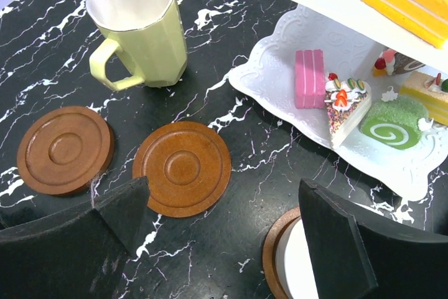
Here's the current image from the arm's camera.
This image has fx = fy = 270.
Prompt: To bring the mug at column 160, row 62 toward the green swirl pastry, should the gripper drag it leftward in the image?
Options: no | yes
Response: no

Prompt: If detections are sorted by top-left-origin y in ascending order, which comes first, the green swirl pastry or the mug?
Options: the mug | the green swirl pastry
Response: the mug

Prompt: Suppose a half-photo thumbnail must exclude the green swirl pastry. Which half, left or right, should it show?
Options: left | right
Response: left

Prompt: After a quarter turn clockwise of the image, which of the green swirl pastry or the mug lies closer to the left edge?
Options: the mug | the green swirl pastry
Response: the green swirl pastry

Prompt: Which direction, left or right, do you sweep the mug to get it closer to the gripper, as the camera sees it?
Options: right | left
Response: right

